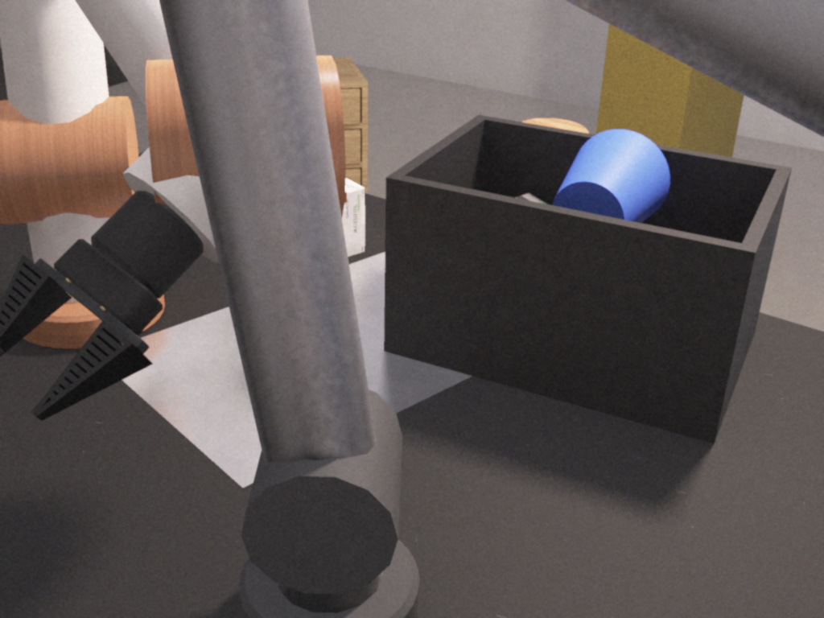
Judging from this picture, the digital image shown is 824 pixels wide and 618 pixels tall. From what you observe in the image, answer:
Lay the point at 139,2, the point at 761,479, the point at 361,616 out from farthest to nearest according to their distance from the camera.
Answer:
the point at 761,479
the point at 139,2
the point at 361,616

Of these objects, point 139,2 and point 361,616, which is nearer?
point 361,616

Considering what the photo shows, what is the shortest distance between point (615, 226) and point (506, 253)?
3.76 inches

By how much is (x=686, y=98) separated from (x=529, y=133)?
180.6 cm

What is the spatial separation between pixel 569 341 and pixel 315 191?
1.300 feet

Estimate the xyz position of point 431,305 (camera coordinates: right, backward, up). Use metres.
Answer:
(0.017, -0.843, 0.003)

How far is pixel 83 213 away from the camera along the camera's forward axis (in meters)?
0.847

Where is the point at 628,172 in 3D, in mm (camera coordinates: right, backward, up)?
(183, -815, 115)

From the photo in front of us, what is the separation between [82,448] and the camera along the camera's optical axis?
2.465 ft

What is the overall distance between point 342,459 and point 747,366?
1.656 ft

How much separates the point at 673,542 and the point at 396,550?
7.98 inches

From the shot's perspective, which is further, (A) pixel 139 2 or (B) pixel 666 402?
(B) pixel 666 402

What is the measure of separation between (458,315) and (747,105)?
3825 mm

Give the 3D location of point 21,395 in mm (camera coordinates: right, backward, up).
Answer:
(-329, -813, -73)

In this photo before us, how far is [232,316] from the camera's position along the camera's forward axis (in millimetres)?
489

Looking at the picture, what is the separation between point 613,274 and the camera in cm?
75.2

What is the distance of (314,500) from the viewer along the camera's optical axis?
50.5 cm

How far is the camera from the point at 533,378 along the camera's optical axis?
82.7cm

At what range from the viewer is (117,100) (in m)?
0.845

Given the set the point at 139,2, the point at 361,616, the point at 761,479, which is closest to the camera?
the point at 361,616

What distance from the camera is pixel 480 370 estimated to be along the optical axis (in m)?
0.849

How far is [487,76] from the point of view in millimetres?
4867

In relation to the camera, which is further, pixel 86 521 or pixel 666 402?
pixel 666 402
